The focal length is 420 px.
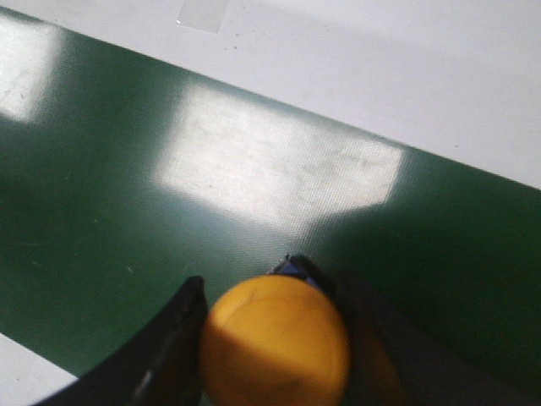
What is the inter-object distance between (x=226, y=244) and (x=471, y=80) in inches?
6.71

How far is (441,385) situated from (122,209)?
0.16 meters

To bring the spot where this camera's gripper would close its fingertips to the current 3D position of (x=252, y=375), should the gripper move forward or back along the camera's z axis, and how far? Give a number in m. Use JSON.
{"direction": "back", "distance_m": 0.031}

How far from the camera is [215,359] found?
9.1 cm

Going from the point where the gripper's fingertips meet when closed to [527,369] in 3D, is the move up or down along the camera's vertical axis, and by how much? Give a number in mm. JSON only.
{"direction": "down", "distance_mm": 33}

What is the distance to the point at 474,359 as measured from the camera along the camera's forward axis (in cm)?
15.9

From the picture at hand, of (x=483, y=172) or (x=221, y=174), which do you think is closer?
(x=483, y=172)

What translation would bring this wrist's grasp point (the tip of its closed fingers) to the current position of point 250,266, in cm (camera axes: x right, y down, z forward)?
(-1.0, 0.0, 6.2)

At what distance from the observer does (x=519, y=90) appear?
235 millimetres

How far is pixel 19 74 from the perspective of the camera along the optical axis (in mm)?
213

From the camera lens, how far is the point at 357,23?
0.841 ft

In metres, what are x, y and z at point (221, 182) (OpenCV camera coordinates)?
(-0.021, -0.005, 0.186)

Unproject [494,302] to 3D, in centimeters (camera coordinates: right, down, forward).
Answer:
(8.6, 4.1, 15.9)

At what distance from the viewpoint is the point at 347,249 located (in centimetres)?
17.1

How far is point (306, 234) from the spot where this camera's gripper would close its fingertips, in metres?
0.06

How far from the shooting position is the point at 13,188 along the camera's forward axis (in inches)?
8.09

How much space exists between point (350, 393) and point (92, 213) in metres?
0.15

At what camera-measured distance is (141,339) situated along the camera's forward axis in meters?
0.08

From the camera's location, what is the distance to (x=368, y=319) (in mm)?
89

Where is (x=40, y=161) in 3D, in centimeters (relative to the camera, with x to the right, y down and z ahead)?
(-11.0, -1.5, 20.4)

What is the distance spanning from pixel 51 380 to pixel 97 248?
133 millimetres

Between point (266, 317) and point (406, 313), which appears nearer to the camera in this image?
point (266, 317)

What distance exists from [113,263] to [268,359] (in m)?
0.13

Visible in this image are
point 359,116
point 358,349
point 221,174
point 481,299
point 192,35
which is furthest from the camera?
point 192,35

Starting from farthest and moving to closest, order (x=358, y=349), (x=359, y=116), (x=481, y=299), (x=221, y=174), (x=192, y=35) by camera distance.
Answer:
(x=192, y=35) → (x=359, y=116) → (x=221, y=174) → (x=481, y=299) → (x=358, y=349)

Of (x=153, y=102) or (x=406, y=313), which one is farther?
(x=153, y=102)

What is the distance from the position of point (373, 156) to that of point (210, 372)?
0.374 feet
